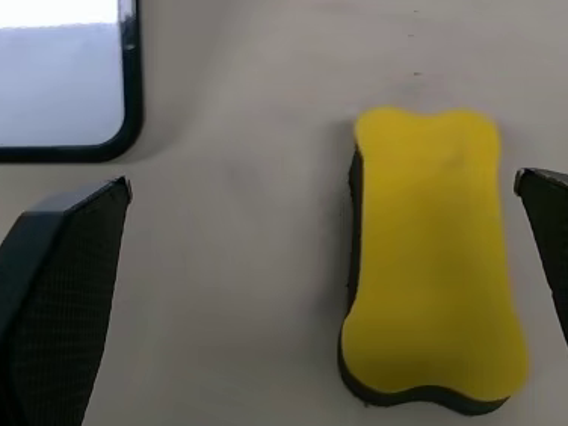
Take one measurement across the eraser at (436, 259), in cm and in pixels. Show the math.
Physical span ≈ 6.8 cm
Endpoints: (431, 402), (443, 112)
Span in the image = √((443 - 431)² + (402 - 112)²) = 290 px
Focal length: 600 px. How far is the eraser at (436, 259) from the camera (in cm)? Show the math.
Depth = focal length × physical span / span in the image = 600 × 6.8 / 290 = 14.1 cm
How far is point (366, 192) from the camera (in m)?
0.144
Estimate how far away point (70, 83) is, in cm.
15.9
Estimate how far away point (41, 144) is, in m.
0.162
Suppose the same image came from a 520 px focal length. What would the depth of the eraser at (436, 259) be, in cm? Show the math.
Depth = focal length × physical span / span in the image = 520 × 6.8 / 290 = 12.2 cm
